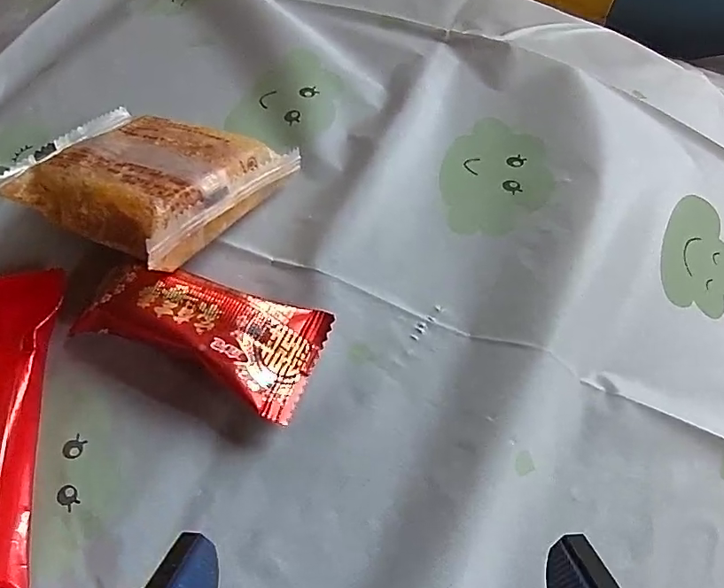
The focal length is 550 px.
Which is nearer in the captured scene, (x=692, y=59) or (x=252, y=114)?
(x=252, y=114)

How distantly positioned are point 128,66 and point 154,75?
0.020 metres

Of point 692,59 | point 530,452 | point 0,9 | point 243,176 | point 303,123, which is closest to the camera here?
point 530,452

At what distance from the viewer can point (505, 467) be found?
14.5 centimetres

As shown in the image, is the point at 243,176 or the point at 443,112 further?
the point at 443,112

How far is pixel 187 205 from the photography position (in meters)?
0.150

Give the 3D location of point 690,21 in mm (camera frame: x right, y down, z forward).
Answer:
(456, -418, 611)

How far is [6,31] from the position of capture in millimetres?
270

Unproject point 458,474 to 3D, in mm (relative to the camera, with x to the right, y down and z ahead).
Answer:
(27, 50, 144)

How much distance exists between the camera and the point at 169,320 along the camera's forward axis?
14.7 cm

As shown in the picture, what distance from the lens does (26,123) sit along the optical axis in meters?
0.214

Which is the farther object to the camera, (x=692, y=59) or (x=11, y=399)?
(x=692, y=59)

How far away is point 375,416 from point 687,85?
0.274 meters

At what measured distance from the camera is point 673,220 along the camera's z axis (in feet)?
0.671

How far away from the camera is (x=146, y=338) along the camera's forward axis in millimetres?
149

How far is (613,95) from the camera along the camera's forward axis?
0.241 m

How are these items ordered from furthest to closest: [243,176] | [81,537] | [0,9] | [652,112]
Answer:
1. [0,9]
2. [652,112]
3. [243,176]
4. [81,537]

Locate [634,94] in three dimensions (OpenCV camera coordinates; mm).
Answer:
(138, -110, 246)

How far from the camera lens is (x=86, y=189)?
0.148 m

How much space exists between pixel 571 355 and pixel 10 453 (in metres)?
0.174

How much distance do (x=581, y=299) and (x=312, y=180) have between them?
0.343 ft

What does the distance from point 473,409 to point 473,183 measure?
91mm

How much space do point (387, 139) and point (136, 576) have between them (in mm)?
177
